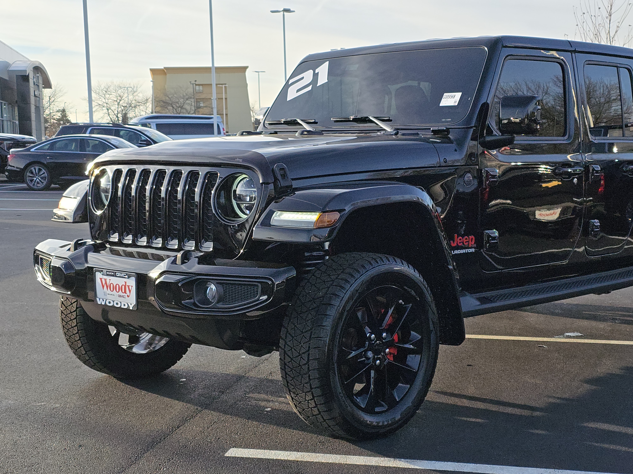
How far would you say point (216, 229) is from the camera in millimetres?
3332

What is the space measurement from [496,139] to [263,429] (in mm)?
2068

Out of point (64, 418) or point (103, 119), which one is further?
point (103, 119)

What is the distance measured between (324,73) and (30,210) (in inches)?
426

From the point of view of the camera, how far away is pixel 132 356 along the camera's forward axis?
4281 millimetres

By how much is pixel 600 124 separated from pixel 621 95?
443mm

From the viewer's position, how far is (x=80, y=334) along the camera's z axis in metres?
4.04

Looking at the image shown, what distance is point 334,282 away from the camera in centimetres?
316

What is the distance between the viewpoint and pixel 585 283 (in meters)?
4.71

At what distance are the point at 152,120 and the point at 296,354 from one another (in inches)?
1092

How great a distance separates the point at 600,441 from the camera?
3.49 meters

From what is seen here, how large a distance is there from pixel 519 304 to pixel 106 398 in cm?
245

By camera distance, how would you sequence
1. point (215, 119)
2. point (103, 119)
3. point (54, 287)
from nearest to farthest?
point (54, 287) → point (215, 119) → point (103, 119)

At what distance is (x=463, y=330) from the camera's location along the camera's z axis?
384 centimetres

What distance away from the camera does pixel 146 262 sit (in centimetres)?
333

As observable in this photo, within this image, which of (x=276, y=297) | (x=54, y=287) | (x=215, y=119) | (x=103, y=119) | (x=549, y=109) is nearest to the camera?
(x=276, y=297)

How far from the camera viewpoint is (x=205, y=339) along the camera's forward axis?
3.29 metres

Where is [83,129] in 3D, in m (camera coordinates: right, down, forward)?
(-7.14, -3.28, 22.03)

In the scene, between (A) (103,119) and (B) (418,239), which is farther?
(A) (103,119)

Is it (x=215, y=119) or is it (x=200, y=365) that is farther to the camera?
(x=215, y=119)

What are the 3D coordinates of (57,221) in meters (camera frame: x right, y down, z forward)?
(-1.49, -0.09, 4.16)

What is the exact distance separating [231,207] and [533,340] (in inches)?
116

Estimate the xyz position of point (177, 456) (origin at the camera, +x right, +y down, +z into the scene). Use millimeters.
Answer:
(-638, 1009, 3303)
